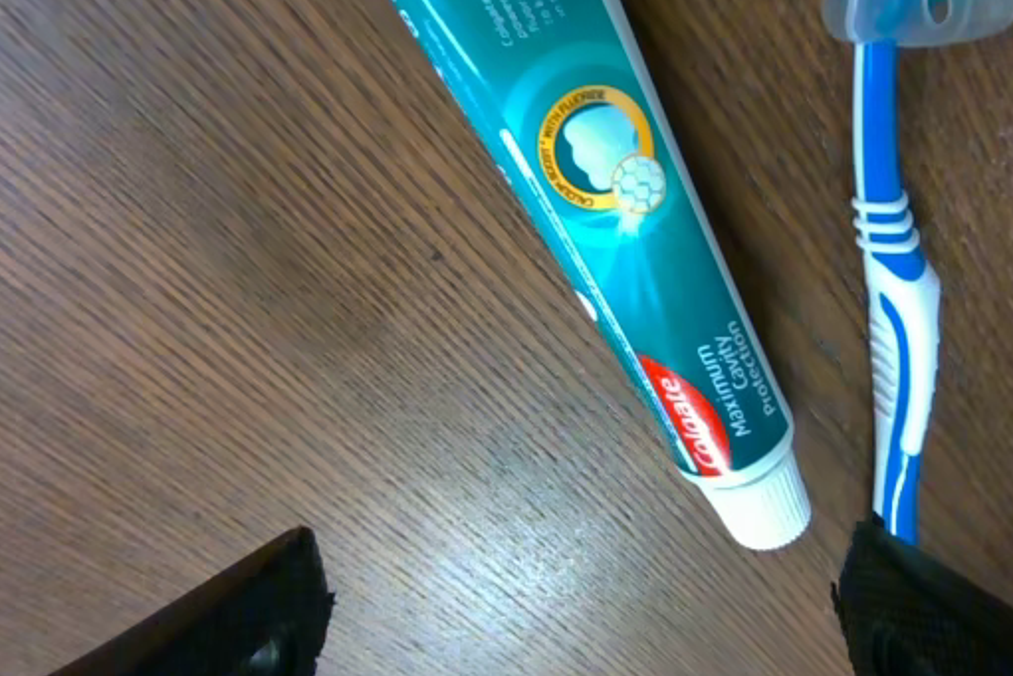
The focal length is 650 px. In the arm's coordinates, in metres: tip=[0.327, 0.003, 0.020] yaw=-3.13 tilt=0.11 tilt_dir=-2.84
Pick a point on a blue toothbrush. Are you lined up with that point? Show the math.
Blue toothbrush: pixel (900, 314)
Spot straight below the gripper: (566, 440)
Error right in the picture ≈ 0.054 m
Error up in the picture ≈ 0.029 m
Picture right, in the arm's axes = (cos(yaw), sin(yaw)) = (cos(-3.13), sin(-3.13)) = (-1.000, -0.012)
Picture up, in the arm's axes = (-sin(yaw), cos(yaw)) = (0.012, -1.000)
Move = error right * picture right + error up * picture up = 0.054 * (-1.000, -0.012) + 0.029 * (0.012, -1.000) = (-0.054, -0.030) m
Goal = tip + move = (0.327, 0.003) + (-0.054, -0.030) = (0.273, -0.027) m
Length of the move = sqrt((-0.054)^2 + (-0.030)^2) = 0.062 m
Lined up (within 0.02 m)? 0.062 >= 0.02, so no
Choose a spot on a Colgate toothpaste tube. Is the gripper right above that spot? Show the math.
Colgate toothpaste tube: pixel (627, 232)
Spot straight below the gripper: (566, 440)
Error right in the picture ≈ 0.007 m
Error up in the picture ≈ 0.047 m
Picture right, in the arm's axes = (cos(yaw), sin(yaw)) = (cos(-3.13), sin(-3.13)) = (-1.000, -0.012)
Picture up, in the arm's axes = (-sin(yaw), cos(yaw)) = (0.012, -1.000)
Move = error right * picture right + error up * picture up = 0.007 * (-1.000, -0.012) + 0.047 * (0.012, -1.000) = (-0.006, -0.047) m
Goal = tip + move = (0.327, 0.003) + (-0.006, -0.047) = (0.321, -0.044) m
Length of the move = sqrt((-0.006)^2 + (-0.047)^2) = 0.047 m
Lined up (within 0.02 m)? 0.047 >= 0.02, so no
